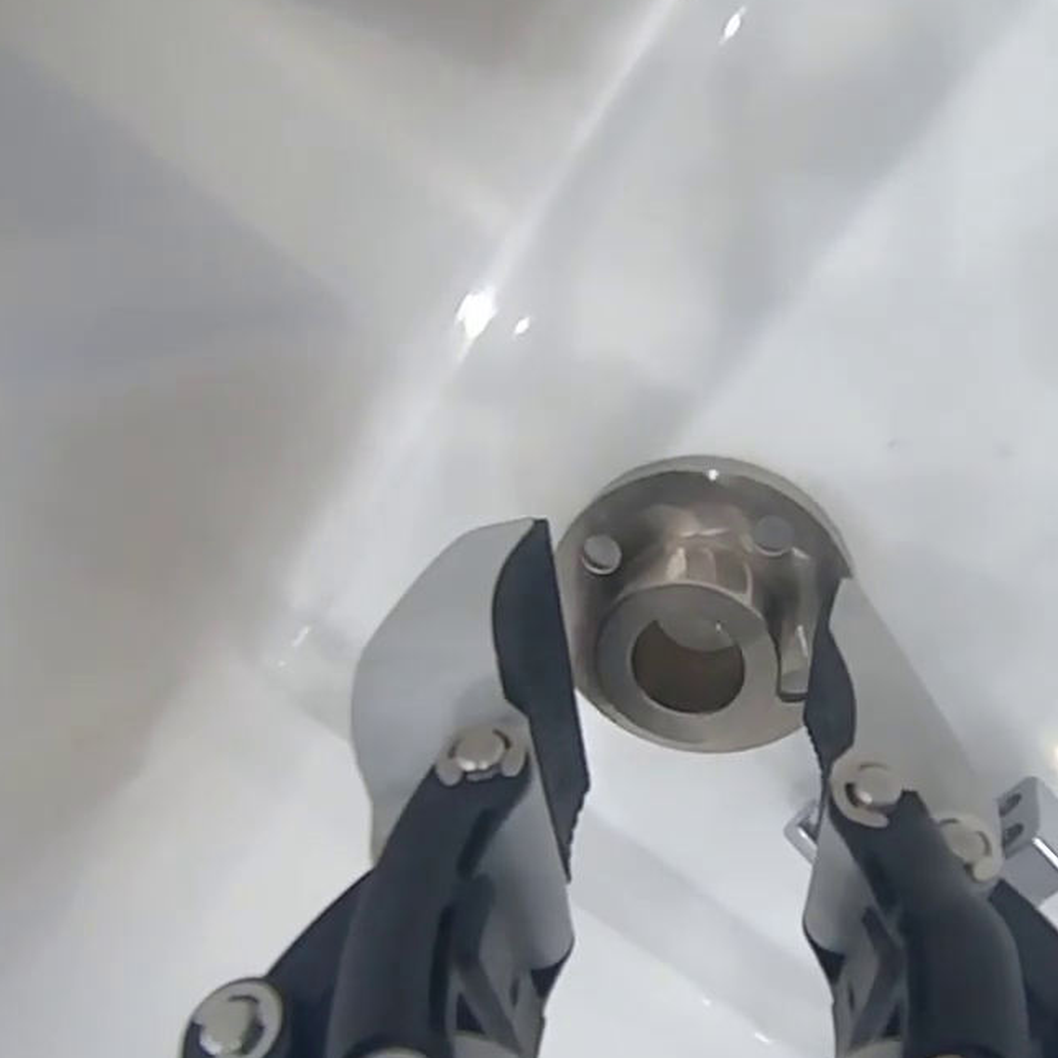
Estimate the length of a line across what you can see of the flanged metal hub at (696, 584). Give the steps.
Actual size ≈ 4.9 cm
Edge pixels: (647, 738), (735, 463)
Size in the image = √((735 - 647)² + (738 - 463)²) = 289 px
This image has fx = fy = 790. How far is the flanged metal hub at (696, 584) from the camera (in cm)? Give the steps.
Depth = focal length · actual size / size in the image = 790 · 4.9 / 289 = 13.4 cm
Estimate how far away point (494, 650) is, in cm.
10.4
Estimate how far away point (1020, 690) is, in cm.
14.1
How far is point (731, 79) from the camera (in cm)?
10.7
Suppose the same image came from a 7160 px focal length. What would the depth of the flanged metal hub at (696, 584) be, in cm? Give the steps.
Depth = focal length · actual size / size in the image = 7160 · 4.9 / 289 = 121.4 cm
